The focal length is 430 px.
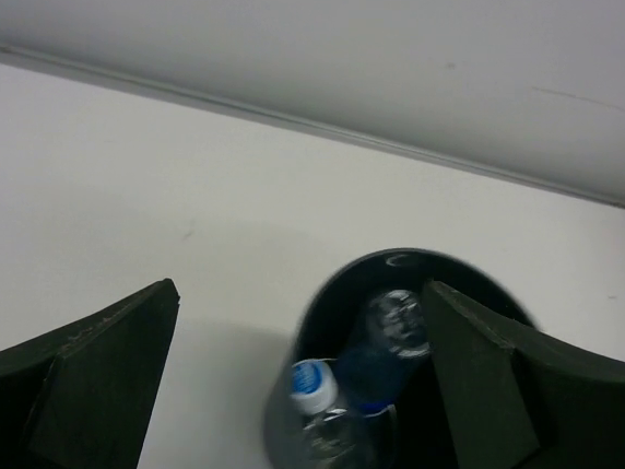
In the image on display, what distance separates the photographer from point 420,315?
1.114ft

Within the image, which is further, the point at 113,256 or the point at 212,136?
the point at 212,136

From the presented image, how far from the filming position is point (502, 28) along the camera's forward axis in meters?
0.575

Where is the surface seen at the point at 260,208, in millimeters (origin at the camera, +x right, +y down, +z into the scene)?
(-72, -36, 594)

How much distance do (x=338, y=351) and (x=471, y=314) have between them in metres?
0.286

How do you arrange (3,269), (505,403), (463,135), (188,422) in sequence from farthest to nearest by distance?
(463,135)
(3,269)
(188,422)
(505,403)

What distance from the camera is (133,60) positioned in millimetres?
661

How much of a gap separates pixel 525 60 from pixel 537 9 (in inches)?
2.95

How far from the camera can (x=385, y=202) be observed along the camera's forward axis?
653mm

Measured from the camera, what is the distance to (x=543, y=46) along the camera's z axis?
59.0cm

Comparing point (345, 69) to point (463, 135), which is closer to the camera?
point (345, 69)

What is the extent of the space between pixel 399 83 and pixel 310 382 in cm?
52.0

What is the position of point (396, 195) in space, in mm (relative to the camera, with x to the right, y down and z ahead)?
(130, -61, 666)

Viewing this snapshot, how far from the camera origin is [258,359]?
48.6 centimetres

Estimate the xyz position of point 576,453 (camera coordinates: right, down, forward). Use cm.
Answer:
(4.0, 3.3, 6.3)

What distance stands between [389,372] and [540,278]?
0.423 metres

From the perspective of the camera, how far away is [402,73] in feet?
2.113

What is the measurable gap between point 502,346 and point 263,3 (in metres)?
0.600

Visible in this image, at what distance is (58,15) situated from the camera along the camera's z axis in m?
0.614

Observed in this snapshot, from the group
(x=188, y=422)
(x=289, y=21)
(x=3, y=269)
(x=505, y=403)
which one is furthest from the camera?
(x=289, y=21)

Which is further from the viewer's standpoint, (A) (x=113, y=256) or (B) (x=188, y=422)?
(A) (x=113, y=256)

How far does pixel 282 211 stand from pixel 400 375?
0.315 metres

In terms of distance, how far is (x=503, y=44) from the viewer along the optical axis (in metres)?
0.592
